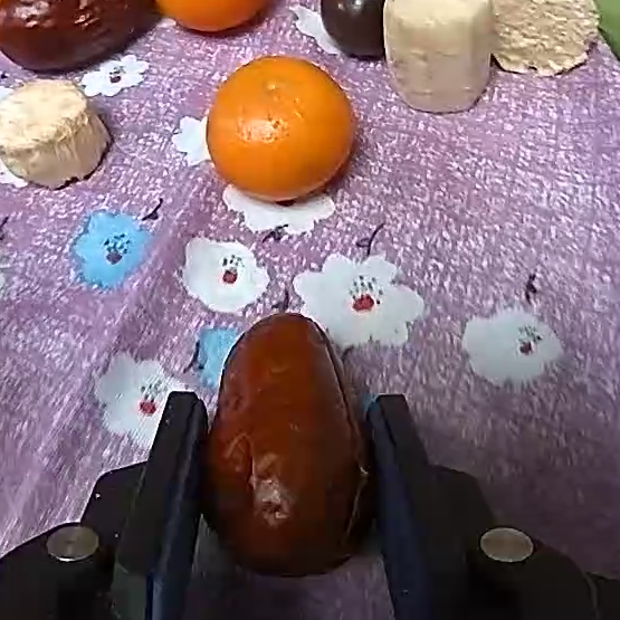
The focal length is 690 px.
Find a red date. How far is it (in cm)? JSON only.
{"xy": [287, 459], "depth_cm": 9.9}
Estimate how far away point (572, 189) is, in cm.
15.8
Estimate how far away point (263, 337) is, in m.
0.122
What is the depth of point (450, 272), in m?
0.149
